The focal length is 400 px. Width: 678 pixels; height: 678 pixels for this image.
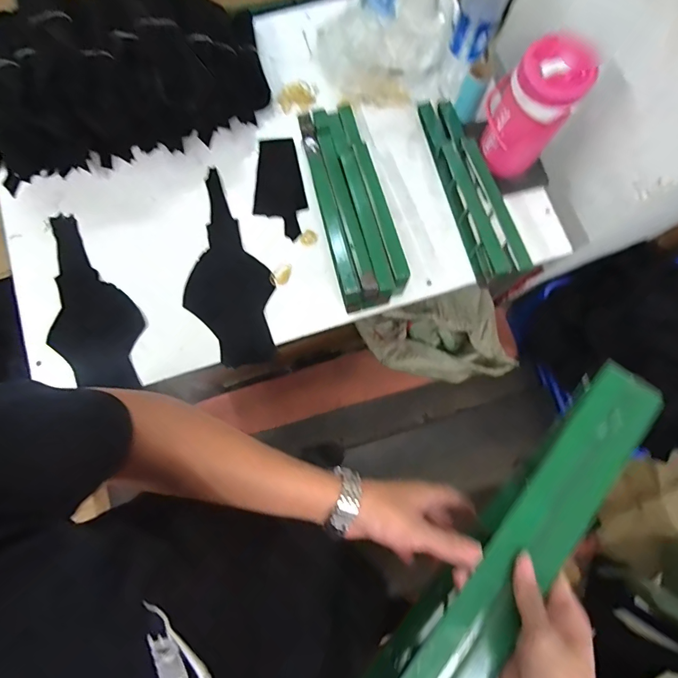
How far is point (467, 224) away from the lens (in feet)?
2.893

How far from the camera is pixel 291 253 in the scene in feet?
3.052

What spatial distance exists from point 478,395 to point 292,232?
0.974 metres

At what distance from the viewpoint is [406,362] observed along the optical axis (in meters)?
1.120

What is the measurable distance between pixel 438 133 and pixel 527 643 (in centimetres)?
100.9

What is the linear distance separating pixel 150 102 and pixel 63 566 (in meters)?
0.969

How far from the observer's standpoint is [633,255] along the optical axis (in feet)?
4.183

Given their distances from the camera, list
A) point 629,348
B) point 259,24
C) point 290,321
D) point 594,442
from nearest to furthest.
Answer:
point 594,442 → point 290,321 → point 259,24 → point 629,348

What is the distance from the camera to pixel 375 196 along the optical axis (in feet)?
2.806

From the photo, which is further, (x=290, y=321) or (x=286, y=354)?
(x=286, y=354)

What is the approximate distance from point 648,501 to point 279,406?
140.8cm

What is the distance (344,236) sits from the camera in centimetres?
87.0

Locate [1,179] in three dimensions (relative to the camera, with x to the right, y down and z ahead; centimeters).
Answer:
(-78.7, -37.1, 93.0)

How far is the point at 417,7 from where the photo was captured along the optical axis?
911 mm

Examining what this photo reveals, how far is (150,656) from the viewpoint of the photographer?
0.567 feet

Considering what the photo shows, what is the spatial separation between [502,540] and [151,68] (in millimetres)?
1024

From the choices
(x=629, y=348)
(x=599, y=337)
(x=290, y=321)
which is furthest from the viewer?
(x=599, y=337)

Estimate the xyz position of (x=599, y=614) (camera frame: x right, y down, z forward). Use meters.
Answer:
(0.906, 0.958, 1.384)

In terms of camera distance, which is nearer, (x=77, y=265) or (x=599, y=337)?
(x=77, y=265)

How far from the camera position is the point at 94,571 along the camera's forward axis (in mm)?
178

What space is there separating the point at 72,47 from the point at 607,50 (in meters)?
1.073

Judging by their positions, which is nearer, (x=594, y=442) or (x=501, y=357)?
(x=594, y=442)

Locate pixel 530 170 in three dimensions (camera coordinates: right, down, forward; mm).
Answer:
(437, -386, 912)
